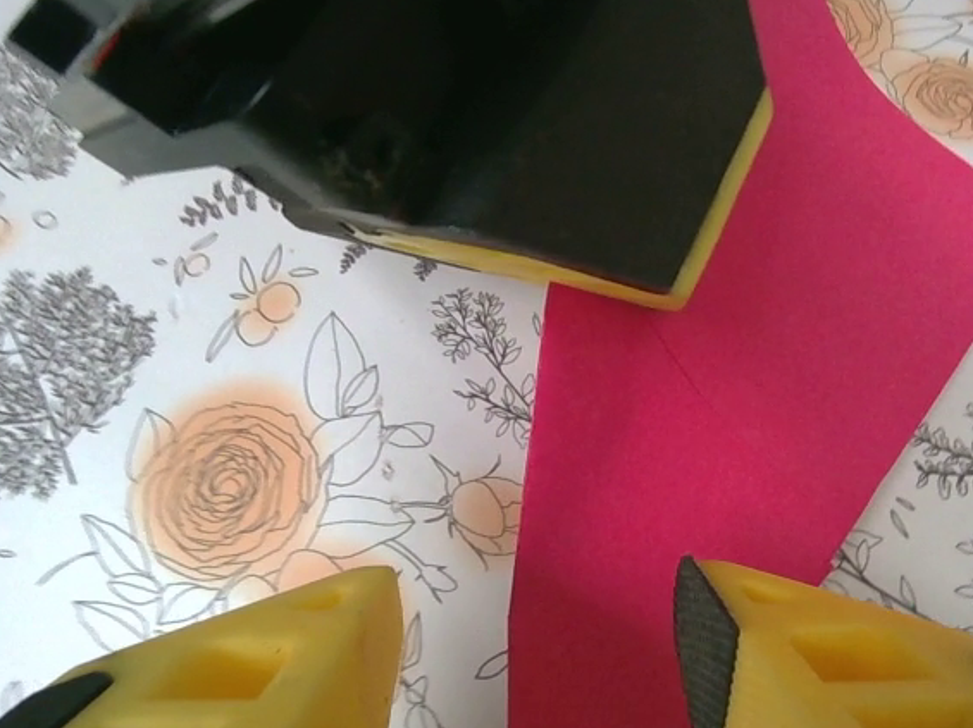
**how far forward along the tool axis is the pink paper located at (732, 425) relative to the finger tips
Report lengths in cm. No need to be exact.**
5 cm

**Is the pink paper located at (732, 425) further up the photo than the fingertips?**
yes

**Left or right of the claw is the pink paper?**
right

